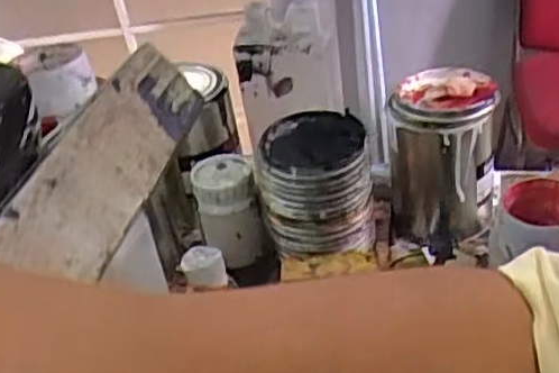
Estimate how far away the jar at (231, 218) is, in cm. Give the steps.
Opposite edges: (217, 154), (238, 268)
Physical span ≈ 11.7 cm
Span in pixels = sqrt((238 - 217)^2 + (268 - 154)^2) = 116 px
Focal length ≈ 760 px
Distance = focal length * physical span / span in pixels = 760 * 11.7 / 116 = 76.7 cm
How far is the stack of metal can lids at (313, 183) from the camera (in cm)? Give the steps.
Opposite edges: (312, 110), (312, 256)
Physical span ≈ 14.2 cm
Span in pixels = 256 - 110 = 146 px
Distance = focal length * physical span / span in pixels = 760 * 14.2 / 146 = 73.9 cm
